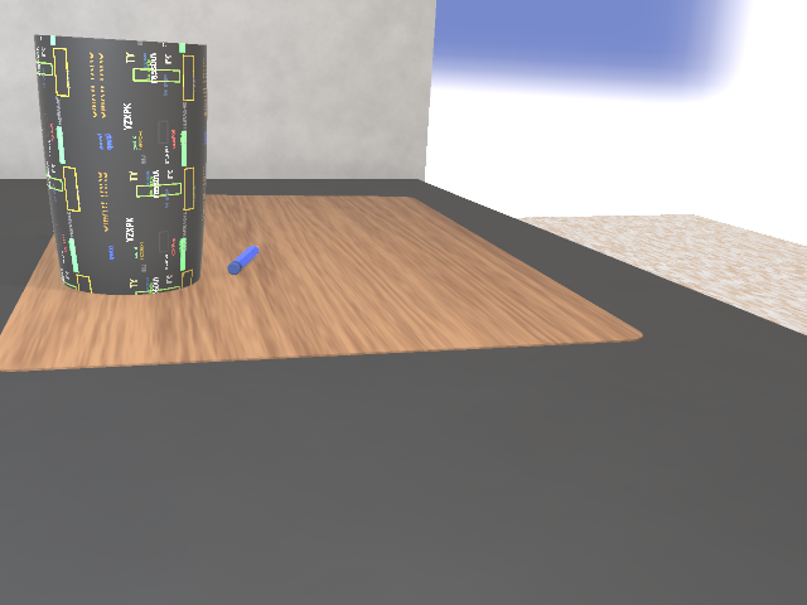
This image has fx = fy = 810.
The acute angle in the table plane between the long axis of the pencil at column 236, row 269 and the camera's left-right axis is 86 degrees.
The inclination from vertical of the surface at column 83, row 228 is 4 degrees.
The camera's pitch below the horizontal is 17 degrees.
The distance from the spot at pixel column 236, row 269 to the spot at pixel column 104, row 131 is 6 inches.
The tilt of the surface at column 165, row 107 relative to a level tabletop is 89 degrees.
